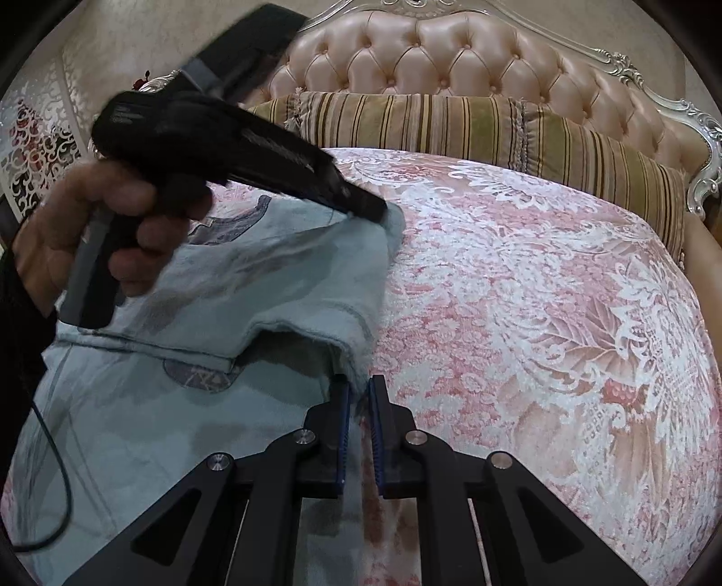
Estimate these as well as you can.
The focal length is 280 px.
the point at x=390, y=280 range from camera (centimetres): 18.0
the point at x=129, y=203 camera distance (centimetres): 9.5
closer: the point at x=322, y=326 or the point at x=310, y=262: point at x=322, y=326
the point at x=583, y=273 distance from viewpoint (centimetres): 16.6
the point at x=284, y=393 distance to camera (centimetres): 13.0
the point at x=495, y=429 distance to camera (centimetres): 11.3
